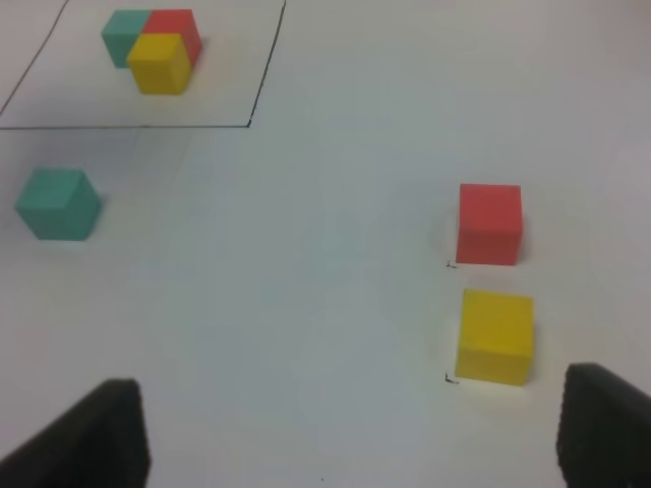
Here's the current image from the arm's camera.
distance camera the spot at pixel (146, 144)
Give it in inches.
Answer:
19.3 inches
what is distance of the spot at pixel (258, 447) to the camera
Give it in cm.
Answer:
33.1 centimeters
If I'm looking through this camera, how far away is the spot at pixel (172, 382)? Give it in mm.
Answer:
360 millimeters
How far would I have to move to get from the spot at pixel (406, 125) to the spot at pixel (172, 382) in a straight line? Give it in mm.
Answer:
258 millimeters
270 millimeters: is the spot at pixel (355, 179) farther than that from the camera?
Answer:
yep
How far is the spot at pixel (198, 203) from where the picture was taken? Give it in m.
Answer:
0.446 meters
